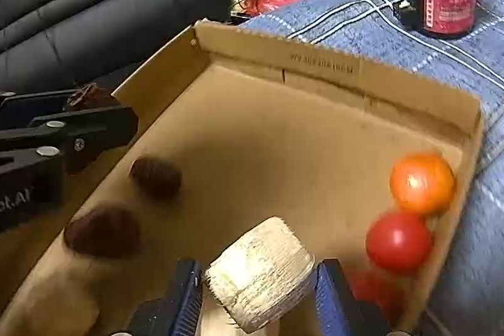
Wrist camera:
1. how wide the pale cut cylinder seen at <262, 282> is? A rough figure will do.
3 cm.
